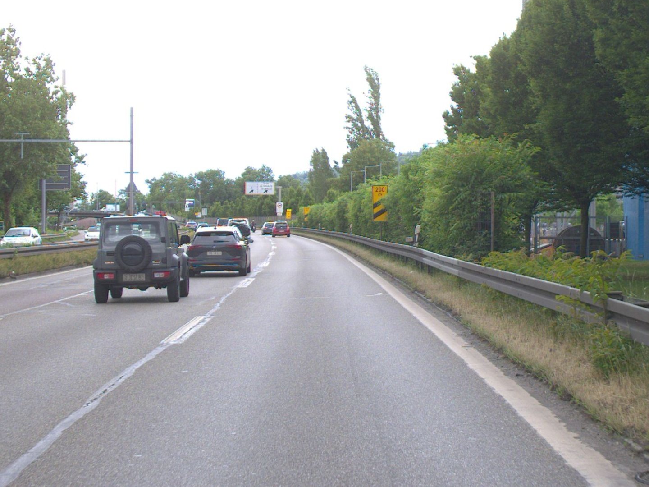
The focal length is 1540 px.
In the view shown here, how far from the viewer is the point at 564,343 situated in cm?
1590

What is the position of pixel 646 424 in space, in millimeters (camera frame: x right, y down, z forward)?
(2161, 1211, 10358)

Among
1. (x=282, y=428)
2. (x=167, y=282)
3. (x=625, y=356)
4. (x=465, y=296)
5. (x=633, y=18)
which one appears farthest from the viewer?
(x=633, y=18)

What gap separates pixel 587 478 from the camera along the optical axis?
30.0ft

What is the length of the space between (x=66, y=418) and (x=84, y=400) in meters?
1.25

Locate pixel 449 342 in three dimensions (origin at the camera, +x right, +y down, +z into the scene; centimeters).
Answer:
(152, 119, 1879)

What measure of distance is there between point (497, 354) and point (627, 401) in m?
5.57

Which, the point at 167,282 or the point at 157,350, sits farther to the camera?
the point at 167,282

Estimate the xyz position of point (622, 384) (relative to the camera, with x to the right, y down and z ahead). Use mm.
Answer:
(2367, 1113, 12240)

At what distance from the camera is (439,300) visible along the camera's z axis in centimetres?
2796

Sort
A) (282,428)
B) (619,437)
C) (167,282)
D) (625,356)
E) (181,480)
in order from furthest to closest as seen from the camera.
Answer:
(167,282) → (625,356) → (282,428) → (619,437) → (181,480)

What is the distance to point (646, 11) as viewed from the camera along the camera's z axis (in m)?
30.2

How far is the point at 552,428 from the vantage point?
11.2m

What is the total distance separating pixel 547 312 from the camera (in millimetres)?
18378

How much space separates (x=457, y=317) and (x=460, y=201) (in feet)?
32.4

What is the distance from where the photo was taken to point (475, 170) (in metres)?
32.3

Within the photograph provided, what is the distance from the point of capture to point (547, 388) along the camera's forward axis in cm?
1364

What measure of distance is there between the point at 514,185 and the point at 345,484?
23.5m

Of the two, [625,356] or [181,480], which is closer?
[181,480]

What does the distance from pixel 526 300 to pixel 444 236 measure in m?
15.6

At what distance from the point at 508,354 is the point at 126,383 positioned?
4436 mm

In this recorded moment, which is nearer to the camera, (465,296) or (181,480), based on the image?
(181,480)

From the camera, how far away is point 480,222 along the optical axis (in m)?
31.9
